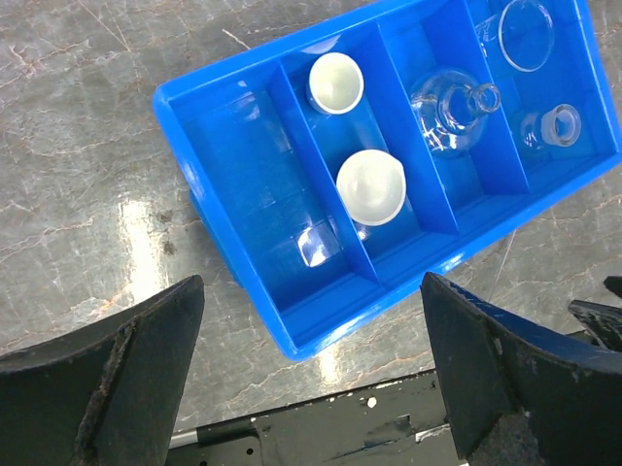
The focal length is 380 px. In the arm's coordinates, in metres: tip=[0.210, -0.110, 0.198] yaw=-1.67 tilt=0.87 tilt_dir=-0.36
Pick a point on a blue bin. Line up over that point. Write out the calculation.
Blue bin: at (259, 157)
Where the gripper would land: (251, 245)
Error right in the image ~ 0.008 m
Error up in the image ~ 0.075 m
Image right, in the arm's axes = (cos(yaw), sin(yaw)) = (cos(-1.67), sin(-1.67)) = (-0.099, -0.995)
Image up, in the arm's axes = (-sin(yaw), cos(yaw)) = (0.995, -0.099)
Move = error right * image right + error up * image up = 0.008 * (-0.099, -0.995) + 0.075 * (0.995, -0.099) = (0.074, -0.015) m
Target = tip + move = (0.210, -0.110) + (0.074, -0.015) = (0.284, -0.125) m
Length of the move = sqrt(0.074**2 + (-0.015)**2) = 0.076 m
Lined up already (within 0.02 m)? 0.076 >= 0.02, so no
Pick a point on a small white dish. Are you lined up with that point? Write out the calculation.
Small white dish: at (370, 179)
Where the gripper would land: (251, 245)
Error right in the image ~ 0.102 m
Error up in the image ~ 0.058 m
Image right, in the arm's axes = (cos(yaw), sin(yaw)) = (cos(-1.67), sin(-1.67)) = (-0.099, -0.995)
Image up, in the arm's axes = (-sin(yaw), cos(yaw)) = (0.995, -0.099)
Move = error right * image right + error up * image up = 0.102 * (-0.099, -0.995) + 0.058 * (0.995, -0.099) = (0.048, -0.107) m
Target = tip + move = (0.210, -0.110) + (0.048, -0.107) = (0.258, -0.217) m
Length of the move = sqrt(0.048**2 + (-0.107)**2) = 0.117 m
Lined up (within 0.02 m)? 0.117 >= 0.02, so no
